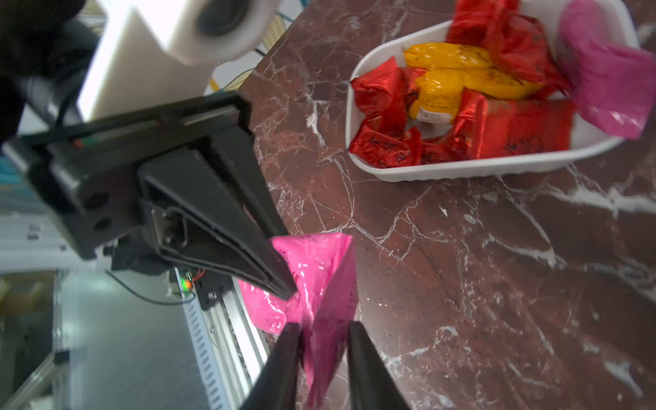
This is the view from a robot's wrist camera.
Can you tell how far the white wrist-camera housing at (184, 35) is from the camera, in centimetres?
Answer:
Approximately 6.7 cm.
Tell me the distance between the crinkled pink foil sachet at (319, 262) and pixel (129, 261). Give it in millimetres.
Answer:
I'd say 334 mm.
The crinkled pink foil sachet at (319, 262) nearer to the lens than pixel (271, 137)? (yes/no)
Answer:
yes
